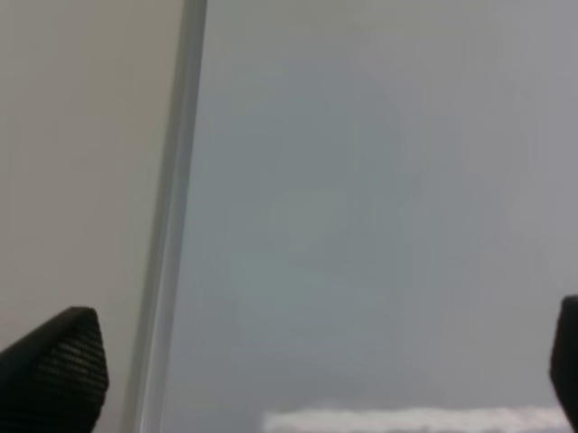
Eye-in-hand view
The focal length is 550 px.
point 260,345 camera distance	339 millimetres
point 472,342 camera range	339 millimetres
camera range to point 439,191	407 millimetres
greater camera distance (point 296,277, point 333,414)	point 296,277
